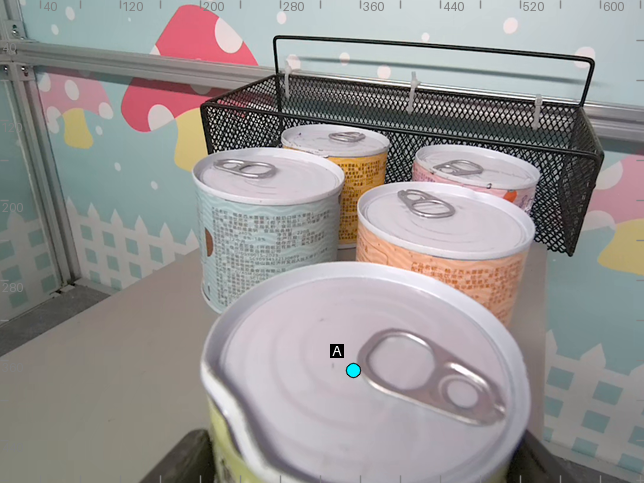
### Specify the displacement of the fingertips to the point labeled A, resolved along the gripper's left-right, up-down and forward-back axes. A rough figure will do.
Left: 0 cm / up: 2 cm / forward: 1 cm

